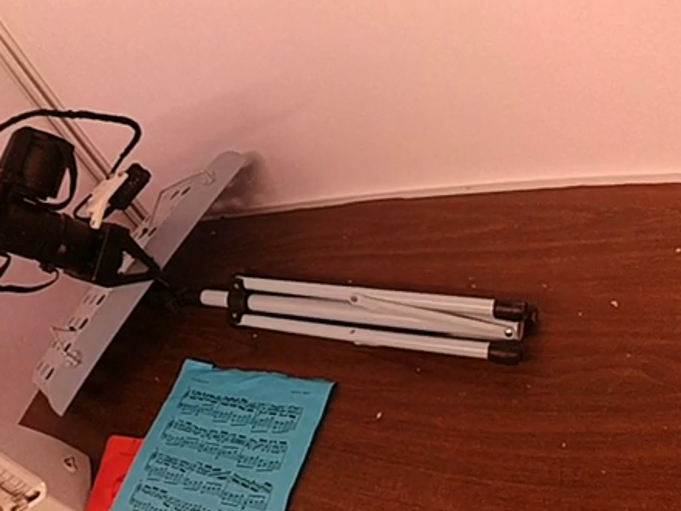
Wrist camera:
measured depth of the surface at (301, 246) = 26.2 inches
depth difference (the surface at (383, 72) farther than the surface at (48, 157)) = 3.6 inches
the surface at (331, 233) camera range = 25.9 inches
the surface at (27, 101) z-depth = 30.5 inches
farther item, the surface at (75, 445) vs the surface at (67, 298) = the surface at (67, 298)
